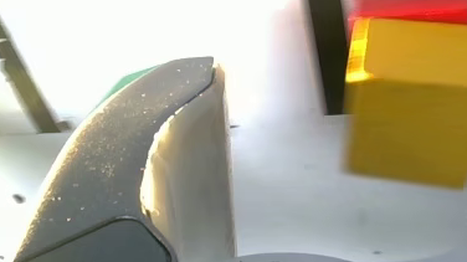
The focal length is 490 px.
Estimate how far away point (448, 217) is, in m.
0.269
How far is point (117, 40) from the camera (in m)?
0.260
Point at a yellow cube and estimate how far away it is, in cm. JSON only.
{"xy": [425, 82], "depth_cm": 14.3}
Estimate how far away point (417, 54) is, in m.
0.153
